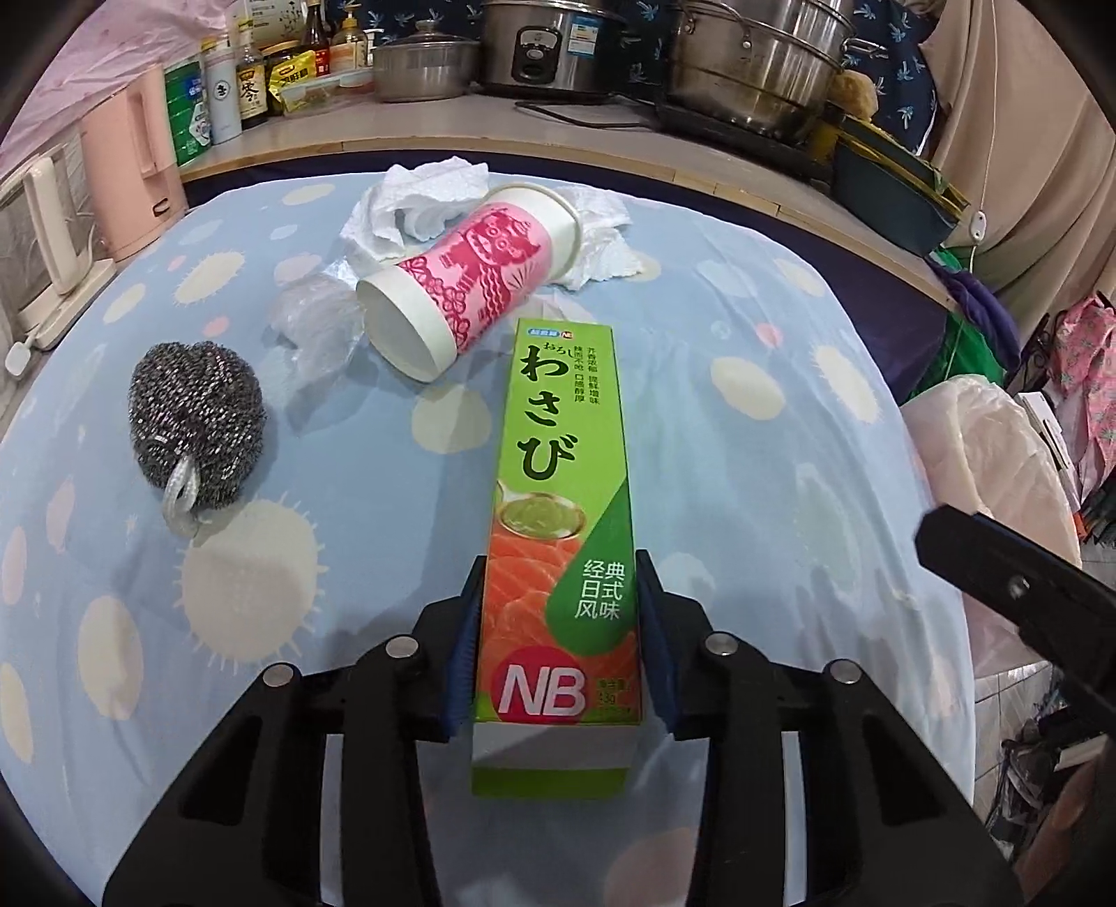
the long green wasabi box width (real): 1.5 inches.
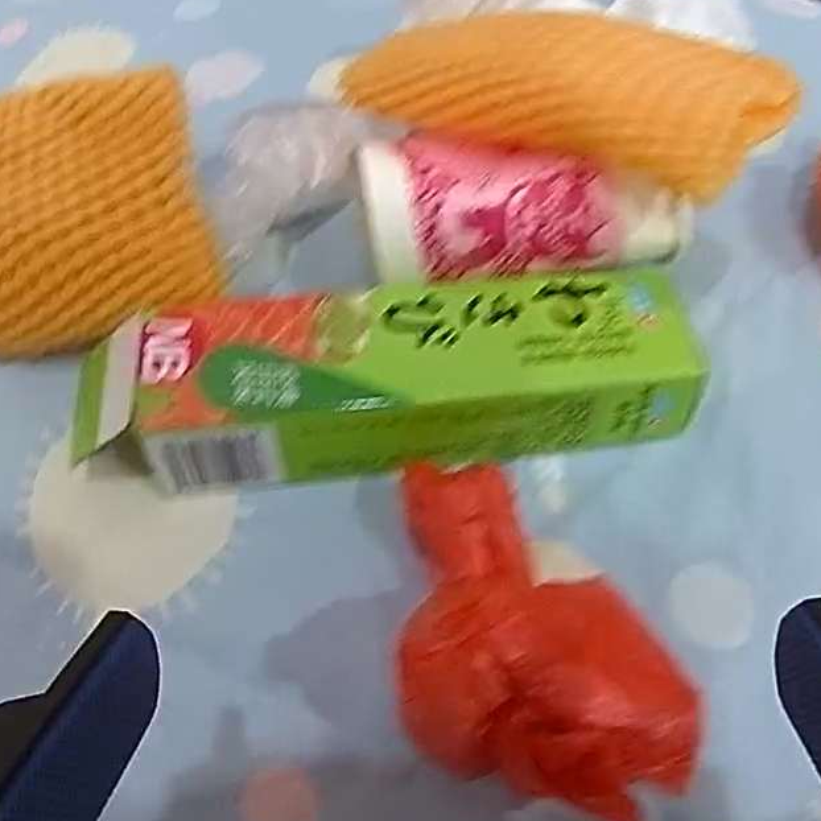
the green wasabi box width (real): 1.9 inches.
